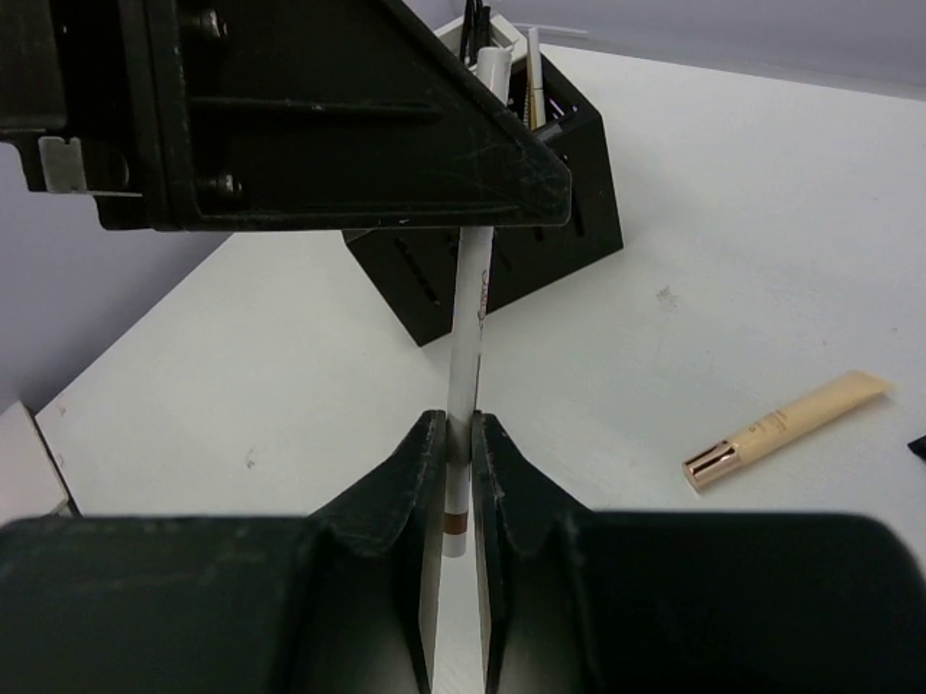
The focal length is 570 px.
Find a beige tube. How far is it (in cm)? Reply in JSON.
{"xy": [786, 427], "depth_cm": 32.8}
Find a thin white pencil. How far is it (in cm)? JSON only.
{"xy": [470, 318], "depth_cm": 14.4}
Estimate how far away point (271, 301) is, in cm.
57.8
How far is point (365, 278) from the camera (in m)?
0.550
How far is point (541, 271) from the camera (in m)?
0.453
